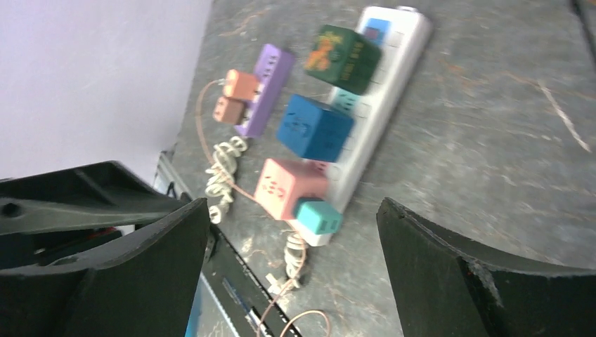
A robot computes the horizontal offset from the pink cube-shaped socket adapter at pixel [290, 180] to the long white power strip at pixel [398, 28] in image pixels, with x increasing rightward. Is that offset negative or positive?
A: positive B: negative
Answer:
A
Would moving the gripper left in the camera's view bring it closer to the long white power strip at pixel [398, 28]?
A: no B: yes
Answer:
A
